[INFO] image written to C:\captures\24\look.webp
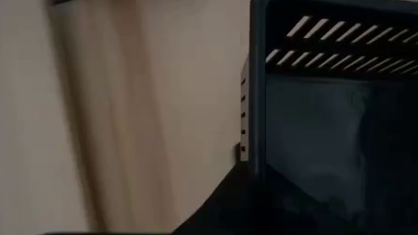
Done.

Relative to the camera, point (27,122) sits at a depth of 29.1 centimeters.
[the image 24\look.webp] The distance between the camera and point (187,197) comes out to 29.9 centimeters.
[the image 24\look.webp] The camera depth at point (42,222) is 30.3 centimeters.
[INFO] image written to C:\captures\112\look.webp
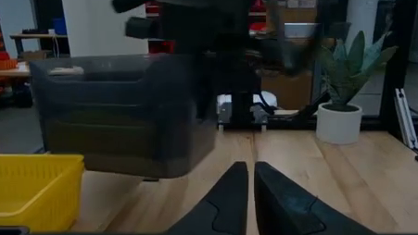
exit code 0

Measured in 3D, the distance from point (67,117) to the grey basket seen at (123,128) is 7.2 centimeters.
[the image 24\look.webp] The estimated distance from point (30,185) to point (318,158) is 27.6 centimeters.
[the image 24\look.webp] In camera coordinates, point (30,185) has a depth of 30.1 centimeters.
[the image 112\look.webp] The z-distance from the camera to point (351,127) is 64.6 centimeters.
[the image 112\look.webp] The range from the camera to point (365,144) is 65.0 centimeters.
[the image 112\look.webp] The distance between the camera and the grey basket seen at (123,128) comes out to 33.1 centimeters.
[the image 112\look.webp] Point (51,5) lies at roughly 430.2 centimeters from the camera.
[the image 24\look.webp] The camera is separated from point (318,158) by 16.6 centimeters.
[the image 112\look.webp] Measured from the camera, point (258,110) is 80.9 centimeters away.
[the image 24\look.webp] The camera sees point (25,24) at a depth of 28.0 centimeters.
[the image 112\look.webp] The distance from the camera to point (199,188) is 49.5 centimeters.
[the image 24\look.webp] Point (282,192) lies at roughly 7.7 centimeters from the camera.
